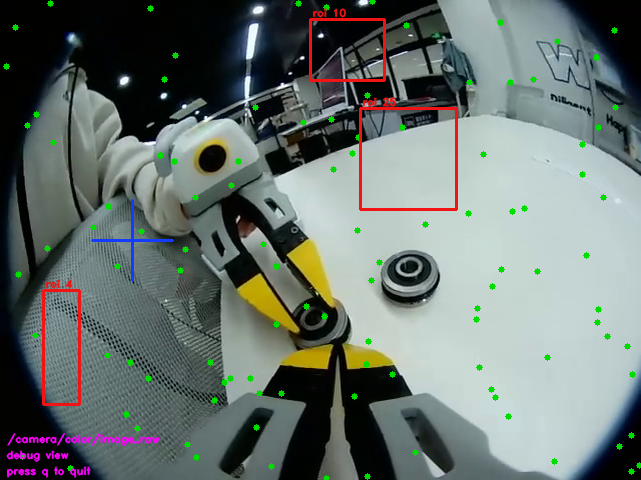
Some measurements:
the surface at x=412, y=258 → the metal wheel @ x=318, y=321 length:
8 centimetres
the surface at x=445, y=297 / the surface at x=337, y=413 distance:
11 centimetres
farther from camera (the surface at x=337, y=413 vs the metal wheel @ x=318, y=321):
the metal wheel @ x=318, y=321
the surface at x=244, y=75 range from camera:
344 centimetres
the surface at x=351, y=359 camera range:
9 centimetres
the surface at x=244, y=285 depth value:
13 centimetres
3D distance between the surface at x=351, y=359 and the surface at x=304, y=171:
48 centimetres
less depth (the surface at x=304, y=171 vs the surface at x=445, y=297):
the surface at x=445, y=297
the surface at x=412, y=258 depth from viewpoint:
14 centimetres
